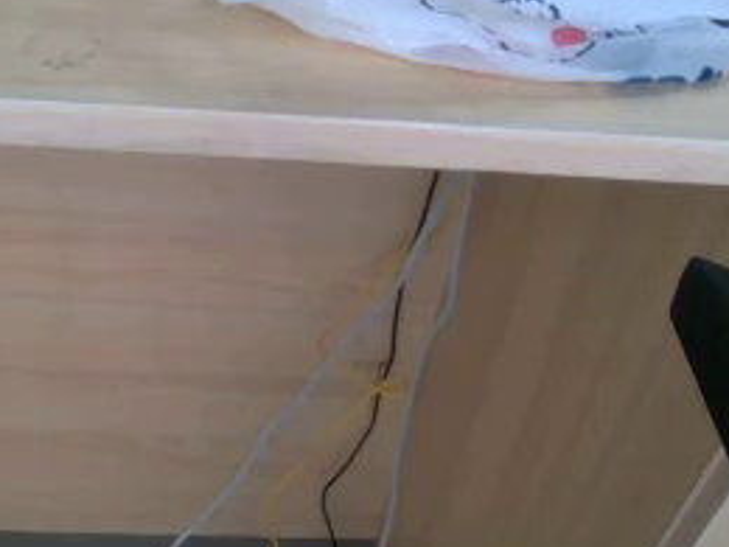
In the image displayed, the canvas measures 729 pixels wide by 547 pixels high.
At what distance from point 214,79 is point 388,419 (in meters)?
0.79

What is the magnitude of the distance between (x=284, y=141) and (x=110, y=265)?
0.63m

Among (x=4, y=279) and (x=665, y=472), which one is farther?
(x=4, y=279)

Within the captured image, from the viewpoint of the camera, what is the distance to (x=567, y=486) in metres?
0.68

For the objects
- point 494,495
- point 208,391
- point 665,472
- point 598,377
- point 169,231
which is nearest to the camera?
point 665,472

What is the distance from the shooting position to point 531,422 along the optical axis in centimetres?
73.9

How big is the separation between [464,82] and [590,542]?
38.9cm

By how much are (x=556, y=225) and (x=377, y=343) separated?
358mm

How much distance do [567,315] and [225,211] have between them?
0.37 m

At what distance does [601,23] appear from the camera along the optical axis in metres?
0.37

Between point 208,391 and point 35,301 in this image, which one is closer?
point 35,301

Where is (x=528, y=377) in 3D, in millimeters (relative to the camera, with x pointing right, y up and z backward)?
(127, -84, -747)

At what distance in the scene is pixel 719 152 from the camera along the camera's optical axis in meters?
0.37

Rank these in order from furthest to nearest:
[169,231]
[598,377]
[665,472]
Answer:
[169,231] → [598,377] → [665,472]

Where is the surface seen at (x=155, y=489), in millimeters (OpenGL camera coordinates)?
(-277, -284, -1165)

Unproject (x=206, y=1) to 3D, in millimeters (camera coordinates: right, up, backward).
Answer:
(-70, 117, -394)

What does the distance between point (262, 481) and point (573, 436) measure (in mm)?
595

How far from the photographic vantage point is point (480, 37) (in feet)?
1.19

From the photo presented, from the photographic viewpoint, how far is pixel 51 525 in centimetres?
120.6

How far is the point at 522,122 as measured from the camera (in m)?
0.36

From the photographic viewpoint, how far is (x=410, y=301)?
976mm

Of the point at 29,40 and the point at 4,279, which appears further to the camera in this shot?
the point at 4,279

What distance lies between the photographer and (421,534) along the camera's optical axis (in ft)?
3.33
